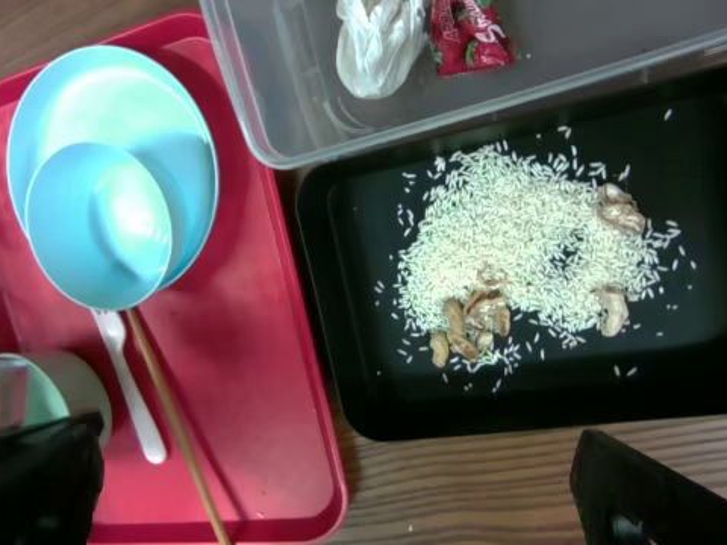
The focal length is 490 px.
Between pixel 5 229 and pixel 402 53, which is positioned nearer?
pixel 402 53

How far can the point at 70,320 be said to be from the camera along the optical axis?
0.41 metres

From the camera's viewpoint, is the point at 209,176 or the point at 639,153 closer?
the point at 639,153

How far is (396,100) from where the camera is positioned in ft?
1.05

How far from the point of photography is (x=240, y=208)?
1.175 feet

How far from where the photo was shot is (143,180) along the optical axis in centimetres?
36.5

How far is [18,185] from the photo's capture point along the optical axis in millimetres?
374

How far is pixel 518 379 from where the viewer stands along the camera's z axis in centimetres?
34.0

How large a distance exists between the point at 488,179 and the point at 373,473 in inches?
9.13

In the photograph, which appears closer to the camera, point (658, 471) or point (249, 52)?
point (658, 471)

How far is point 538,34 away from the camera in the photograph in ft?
0.97

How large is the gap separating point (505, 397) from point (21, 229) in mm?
411

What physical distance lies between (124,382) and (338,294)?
0.20 meters

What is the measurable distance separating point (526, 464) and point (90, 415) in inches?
12.94

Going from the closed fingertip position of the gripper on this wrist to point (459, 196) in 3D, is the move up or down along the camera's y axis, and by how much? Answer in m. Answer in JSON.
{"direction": "up", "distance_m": 0.085}

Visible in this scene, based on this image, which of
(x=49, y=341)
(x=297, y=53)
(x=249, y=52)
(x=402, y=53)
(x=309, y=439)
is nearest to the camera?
(x=249, y=52)

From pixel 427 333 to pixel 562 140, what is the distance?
15.1cm

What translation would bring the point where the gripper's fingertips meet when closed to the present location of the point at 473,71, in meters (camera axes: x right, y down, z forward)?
(0.069, -0.151, 0.193)

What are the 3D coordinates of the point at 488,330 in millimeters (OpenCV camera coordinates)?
(84, 39, 336)

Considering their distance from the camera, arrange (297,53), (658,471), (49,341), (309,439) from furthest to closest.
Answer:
(49,341) → (309,439) → (297,53) → (658,471)

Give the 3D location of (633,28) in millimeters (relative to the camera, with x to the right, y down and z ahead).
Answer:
(154, -139, 286)

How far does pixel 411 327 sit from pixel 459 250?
0.06m

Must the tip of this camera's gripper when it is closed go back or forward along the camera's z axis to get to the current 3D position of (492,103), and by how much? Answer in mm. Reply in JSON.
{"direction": "forward", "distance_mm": 126}

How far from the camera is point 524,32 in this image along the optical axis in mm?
296

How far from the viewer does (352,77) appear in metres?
0.29

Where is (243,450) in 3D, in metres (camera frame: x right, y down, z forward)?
(-0.098, 0.145, 0.395)

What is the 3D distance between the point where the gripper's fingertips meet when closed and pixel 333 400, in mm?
283
